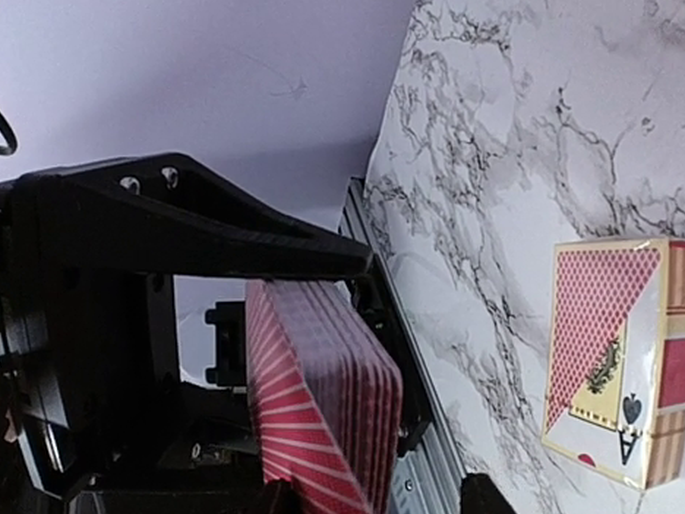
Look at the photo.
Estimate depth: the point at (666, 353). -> 144mm.
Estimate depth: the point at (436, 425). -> 348mm.
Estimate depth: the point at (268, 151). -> 548mm.
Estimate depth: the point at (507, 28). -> 276mm.
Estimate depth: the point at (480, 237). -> 306mm.
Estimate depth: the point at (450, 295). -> 341mm.
